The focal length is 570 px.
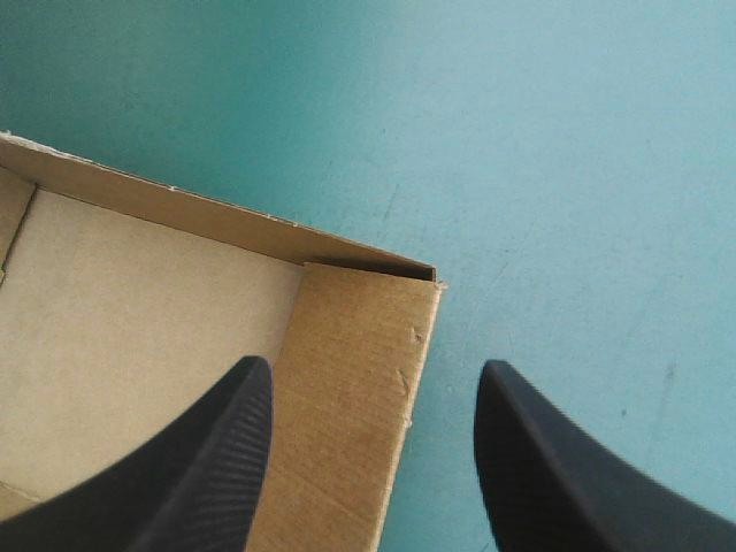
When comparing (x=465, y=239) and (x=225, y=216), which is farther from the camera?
(x=465, y=239)

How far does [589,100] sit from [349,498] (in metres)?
0.29

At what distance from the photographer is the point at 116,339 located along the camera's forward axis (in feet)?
1.15

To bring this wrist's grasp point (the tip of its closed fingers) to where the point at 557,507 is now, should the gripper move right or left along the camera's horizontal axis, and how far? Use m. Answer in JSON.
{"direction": "right", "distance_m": 0.024}

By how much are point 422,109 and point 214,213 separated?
16.5cm

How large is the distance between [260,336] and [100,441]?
0.11m

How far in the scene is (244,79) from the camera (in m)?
0.38

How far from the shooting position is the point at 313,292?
32.8 centimetres

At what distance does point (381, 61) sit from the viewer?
1.253 ft

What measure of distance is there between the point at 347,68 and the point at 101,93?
0.16m

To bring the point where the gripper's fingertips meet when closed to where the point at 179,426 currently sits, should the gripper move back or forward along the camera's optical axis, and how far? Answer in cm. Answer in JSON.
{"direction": "back", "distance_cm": 3.5}

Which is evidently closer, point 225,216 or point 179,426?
point 179,426

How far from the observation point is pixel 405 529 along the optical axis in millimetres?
334

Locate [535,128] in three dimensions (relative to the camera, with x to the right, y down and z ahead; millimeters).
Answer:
(111, -80, 375)

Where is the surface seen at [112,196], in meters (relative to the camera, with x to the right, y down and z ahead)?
(-0.142, -0.030, 0.319)

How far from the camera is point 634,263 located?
36.0 cm

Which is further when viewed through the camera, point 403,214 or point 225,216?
point 403,214

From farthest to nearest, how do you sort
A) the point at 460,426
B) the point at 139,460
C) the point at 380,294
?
the point at 460,426 > the point at 380,294 > the point at 139,460

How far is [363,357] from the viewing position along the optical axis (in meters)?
0.27

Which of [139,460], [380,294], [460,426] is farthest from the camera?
[460,426]

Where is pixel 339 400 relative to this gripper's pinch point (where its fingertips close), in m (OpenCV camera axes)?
(-0.014, 0.041, 0.151)

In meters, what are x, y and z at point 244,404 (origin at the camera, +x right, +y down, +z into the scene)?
(-0.021, 0.027, 0.098)

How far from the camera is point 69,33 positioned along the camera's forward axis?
386 millimetres

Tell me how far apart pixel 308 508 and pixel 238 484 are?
18.2 cm

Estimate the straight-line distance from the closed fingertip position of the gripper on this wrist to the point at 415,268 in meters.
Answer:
0.15

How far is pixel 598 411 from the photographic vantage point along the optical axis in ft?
1.13

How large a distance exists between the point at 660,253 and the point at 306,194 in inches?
8.95
